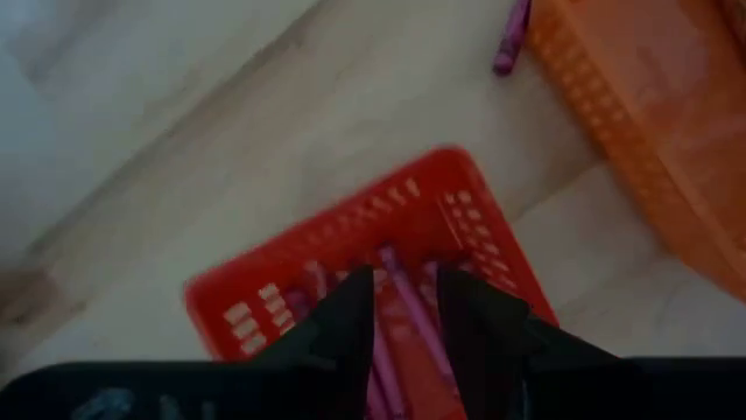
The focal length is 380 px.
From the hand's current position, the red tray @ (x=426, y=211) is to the right.
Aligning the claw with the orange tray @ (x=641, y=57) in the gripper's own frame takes 0.106 meters right and 0.064 meters up.
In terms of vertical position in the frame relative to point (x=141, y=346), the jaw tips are further up.
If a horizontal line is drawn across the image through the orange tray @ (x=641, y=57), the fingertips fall below it.
